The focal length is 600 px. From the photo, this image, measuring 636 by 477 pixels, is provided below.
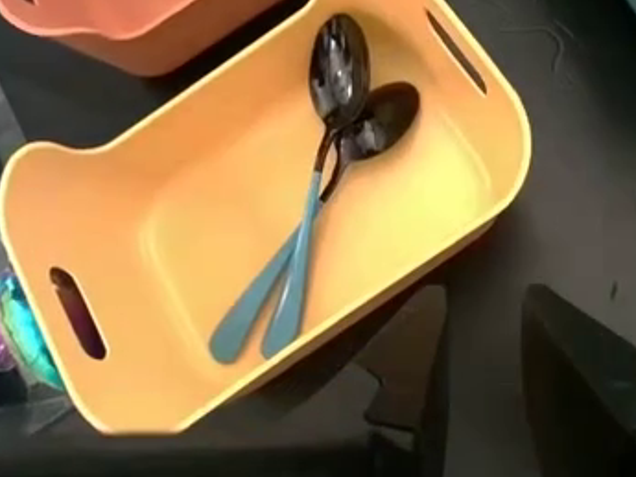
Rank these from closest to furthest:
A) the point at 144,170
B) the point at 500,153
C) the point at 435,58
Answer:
the point at 500,153, the point at 435,58, the point at 144,170

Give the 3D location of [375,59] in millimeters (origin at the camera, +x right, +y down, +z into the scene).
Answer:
(31, -95, 314)

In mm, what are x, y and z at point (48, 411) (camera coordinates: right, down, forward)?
(-137, 90, 341)

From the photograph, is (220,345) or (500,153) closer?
(500,153)

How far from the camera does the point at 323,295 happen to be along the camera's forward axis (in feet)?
0.991

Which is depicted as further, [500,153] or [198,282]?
[198,282]

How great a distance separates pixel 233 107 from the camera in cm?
31.7

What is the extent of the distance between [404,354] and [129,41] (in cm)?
28.2

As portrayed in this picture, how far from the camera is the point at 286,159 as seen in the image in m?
0.324

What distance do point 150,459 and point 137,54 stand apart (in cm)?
31.8

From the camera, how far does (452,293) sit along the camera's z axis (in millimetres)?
286

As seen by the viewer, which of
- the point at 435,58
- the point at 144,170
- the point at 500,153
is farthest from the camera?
the point at 144,170

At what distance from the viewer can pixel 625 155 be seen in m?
0.271

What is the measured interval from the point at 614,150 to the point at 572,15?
0.255ft

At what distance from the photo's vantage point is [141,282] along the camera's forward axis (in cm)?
31.9

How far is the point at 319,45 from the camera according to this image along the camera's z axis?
0.297m

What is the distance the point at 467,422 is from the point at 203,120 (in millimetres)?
197

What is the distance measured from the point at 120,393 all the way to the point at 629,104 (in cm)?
26.4

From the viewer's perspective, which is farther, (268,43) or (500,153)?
(268,43)

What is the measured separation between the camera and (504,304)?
277 millimetres

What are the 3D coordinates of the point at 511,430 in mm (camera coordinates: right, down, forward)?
(89, 88, 265)

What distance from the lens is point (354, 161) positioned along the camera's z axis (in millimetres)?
306

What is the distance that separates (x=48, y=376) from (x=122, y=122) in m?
0.145
